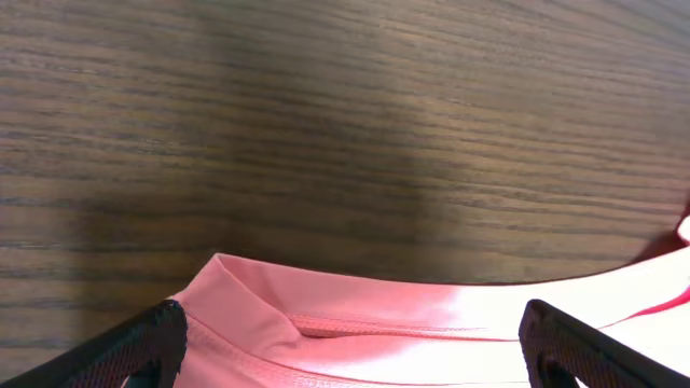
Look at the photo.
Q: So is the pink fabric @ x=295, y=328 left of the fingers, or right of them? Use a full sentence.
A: To reach the pink fabric @ x=295, y=328, the hand has to go left.
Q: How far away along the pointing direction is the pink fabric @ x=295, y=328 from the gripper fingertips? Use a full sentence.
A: The approach depth from the fingertips to the pink fabric @ x=295, y=328 is about 2.0 cm.
